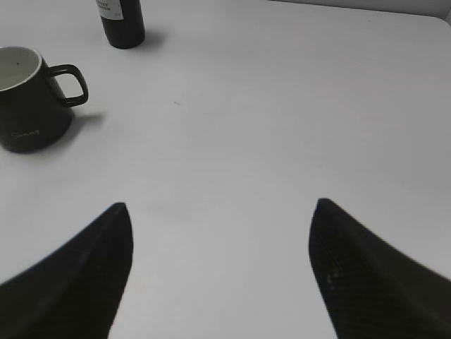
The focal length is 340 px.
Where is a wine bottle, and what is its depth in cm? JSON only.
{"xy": [120, 21], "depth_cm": 48.9}
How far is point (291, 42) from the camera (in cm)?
54.0
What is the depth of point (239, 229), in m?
0.340
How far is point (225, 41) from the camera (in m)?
0.540
